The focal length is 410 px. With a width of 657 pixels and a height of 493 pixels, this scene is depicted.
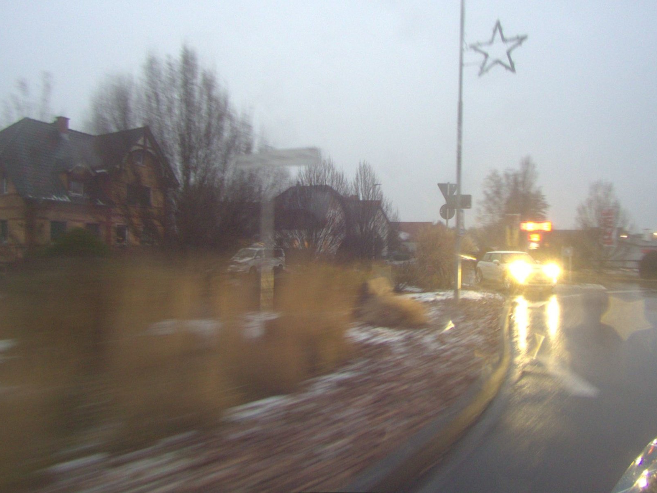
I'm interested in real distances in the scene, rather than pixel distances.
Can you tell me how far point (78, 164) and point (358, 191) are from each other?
706 inches

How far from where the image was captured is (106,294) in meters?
5.23

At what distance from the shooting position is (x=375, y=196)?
25758mm

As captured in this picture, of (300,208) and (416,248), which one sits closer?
(416,248)

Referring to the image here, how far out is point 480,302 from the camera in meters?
9.83

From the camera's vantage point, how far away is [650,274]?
898 inches

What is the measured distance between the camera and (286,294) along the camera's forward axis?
4.74 m

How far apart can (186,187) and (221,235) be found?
1.65 meters

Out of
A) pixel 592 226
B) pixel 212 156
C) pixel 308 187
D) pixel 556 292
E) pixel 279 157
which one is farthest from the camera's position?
pixel 592 226

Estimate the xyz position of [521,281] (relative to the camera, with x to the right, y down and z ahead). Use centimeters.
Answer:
(690, 119, 1448)

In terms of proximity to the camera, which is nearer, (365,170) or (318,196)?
(318,196)

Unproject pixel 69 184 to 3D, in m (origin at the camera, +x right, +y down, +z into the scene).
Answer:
(-6.15, -1.42, 9.77)

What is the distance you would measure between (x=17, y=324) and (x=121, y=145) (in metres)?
6.87

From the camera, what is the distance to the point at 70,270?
17.5ft

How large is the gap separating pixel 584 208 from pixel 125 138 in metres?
27.1

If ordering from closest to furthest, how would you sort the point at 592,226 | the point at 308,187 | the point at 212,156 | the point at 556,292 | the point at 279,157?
the point at 279,157, the point at 212,156, the point at 556,292, the point at 308,187, the point at 592,226

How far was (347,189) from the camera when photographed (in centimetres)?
2273

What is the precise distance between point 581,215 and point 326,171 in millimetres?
17654

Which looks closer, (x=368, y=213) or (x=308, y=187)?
(x=308, y=187)

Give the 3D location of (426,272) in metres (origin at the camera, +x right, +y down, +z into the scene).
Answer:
(3.39, 0.87, 13.99)

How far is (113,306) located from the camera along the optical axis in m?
3.86

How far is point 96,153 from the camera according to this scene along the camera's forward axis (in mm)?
10846

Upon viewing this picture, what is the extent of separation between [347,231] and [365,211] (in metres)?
3.27
